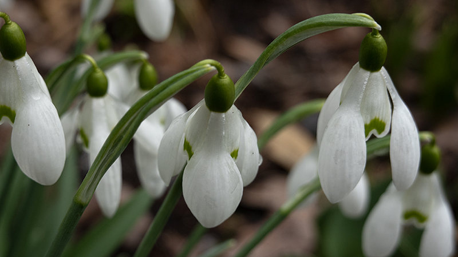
The longest measurement of the outer white petal seen at (36, 127) is around 0.023 m.
The outer white petal seen at (36, 127) has a depth from the camera of 0.131 m.
A gripper closing on the outer white petal seen at (36, 127) needs an opening of about 0.009 m.
